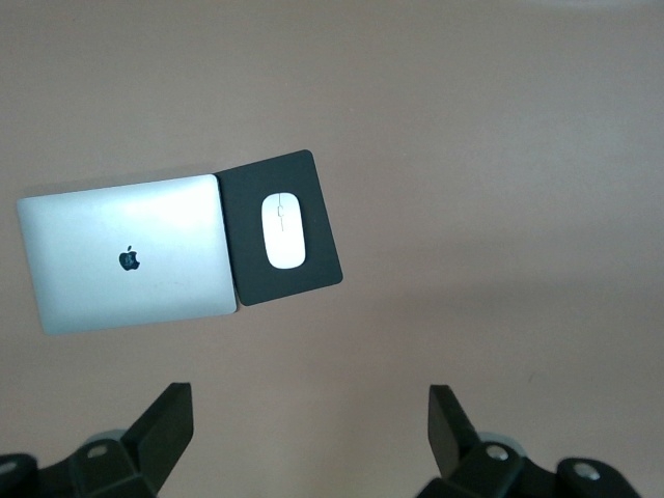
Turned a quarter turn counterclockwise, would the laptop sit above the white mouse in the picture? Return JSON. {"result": "no"}
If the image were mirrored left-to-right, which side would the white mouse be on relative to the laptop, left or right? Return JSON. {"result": "left"}
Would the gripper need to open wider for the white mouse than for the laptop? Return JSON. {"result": "no"}
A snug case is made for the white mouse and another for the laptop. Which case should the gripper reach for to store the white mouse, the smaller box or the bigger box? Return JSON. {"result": "the smaller box"}
